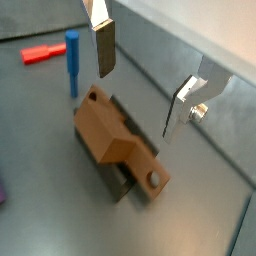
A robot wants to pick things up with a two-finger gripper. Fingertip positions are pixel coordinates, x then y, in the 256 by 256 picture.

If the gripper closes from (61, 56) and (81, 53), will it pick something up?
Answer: Yes

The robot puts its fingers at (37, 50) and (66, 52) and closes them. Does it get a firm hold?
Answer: No

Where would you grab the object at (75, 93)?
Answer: [[59, 55], [85, 57]]

